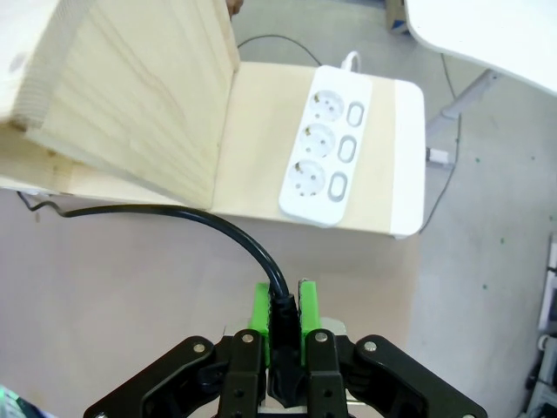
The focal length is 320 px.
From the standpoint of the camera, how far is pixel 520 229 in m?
1.269

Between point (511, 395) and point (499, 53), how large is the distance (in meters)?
1.709

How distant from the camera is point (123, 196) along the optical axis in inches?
13.55

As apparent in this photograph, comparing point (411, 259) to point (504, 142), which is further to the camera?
point (504, 142)

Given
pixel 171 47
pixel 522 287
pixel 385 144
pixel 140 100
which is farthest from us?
pixel 522 287

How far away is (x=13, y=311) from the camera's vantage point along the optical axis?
402mm

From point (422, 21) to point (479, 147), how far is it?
113.7 cm

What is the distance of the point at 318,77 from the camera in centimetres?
33.2

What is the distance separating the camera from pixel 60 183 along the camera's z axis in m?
0.329

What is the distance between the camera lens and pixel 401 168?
0.357m

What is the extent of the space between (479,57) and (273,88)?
0.399 metres

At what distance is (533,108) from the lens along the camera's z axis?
4.374ft

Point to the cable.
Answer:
[228, 228]

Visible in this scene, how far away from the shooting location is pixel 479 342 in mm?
1219

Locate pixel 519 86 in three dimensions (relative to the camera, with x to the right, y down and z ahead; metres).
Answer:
(1.400, -0.755, 1.346)

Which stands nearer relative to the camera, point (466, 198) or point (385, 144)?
point (385, 144)

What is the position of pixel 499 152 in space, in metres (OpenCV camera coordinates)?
(1.124, -0.322, 1.311)

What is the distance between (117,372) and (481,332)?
1.507 meters

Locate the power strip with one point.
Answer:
(326, 158)
